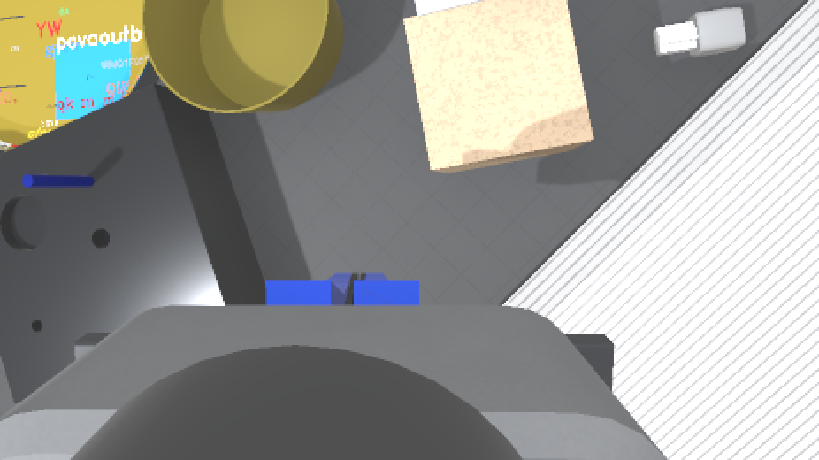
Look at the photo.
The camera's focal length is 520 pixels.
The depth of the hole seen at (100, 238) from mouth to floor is 0.8cm.
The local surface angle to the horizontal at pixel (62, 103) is 0 deg.
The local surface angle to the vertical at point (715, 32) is 90 deg.
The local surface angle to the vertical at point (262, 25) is 90 deg.
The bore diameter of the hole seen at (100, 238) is 1.0cm.
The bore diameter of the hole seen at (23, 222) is 2.9cm.
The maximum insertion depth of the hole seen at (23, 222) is 0.6cm.
